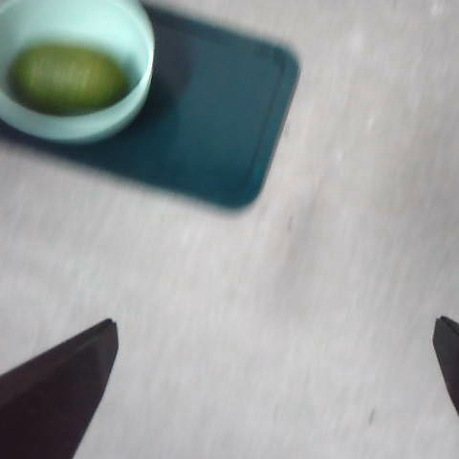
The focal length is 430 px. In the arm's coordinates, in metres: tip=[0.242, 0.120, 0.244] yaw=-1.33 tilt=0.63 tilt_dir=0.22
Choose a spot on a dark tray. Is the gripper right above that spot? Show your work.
Dark tray: at (201, 141)
Where the gripper would land: (268, 337)
Error right in the picture ≈ -0.061 m
Error up in the picture ≈ 0.159 m
Picture right, in the arm's axes = (cos(yaw), sin(yaw)) = (cos(-1.33), sin(-1.33)) = (0.238, -0.971)
Picture up, in the arm's axes = (-sin(yaw), cos(yaw)) = (0.971, 0.238)
Move = error right × picture right + error up × picture up = -0.061 × (0.238, -0.971) + 0.159 × (0.971, 0.238) = (0.140, 0.097) m
Target = tip + move = (0.242, 0.120) + (0.140, 0.097) = (0.382, 0.217) m
Length of the move = √(0.140² + 0.097²) = 0.170 m
Lined up (within 0.02 m)? 0.170 ≥ 0.02, so no
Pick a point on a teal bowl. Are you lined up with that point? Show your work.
Teal bowl: at (116, 28)
Where the gripper would land: (268, 337)
Error right in the picture ≈ -0.123 m
Error up in the picture ≈ 0.229 m
Picture right, in the arm's axes = (cos(yaw), sin(yaw)) = (cos(-1.33), sin(-1.33)) = (0.238, -0.971)
Picture up, in the arm's axes = (-sin(yaw), cos(yaw)) = (0.971, 0.238)
Move = error right × picture right + error up × picture up = -0.123 × (0.238, -0.971) + 0.229 × (0.971, 0.238) = (0.193, 0.174) m
Target = tip + move = (0.242, 0.120) + (0.193, 0.174) = (0.435, 0.294) m
Length of the move = √(0.193² + 0.174²) = 0.260 m
Lined up (within 0.02 m)? 0.260 ≥ 0.02, so no
